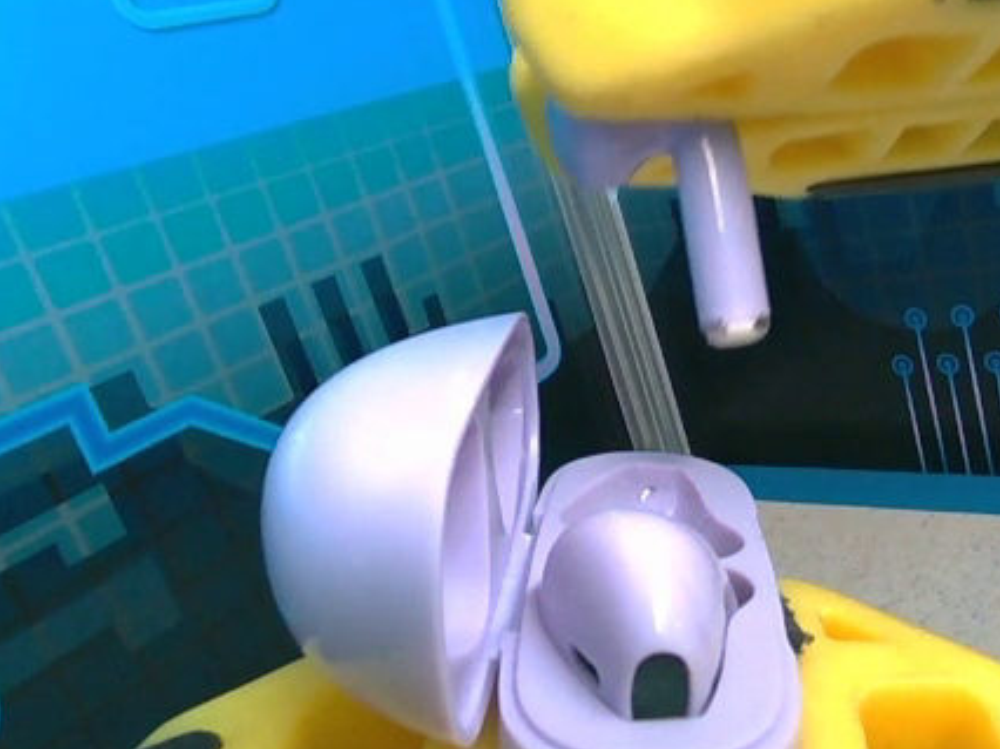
which is wider irl, the lavender earbud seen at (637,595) or the lid?
The lid.
The charging case seen at (411,531) stays where it is. Does the lavender earbud need to be moved left or right to reach it?
Left.
Getting the lavender earbud to the lid means moving it which way on screen, right or left?
Left.
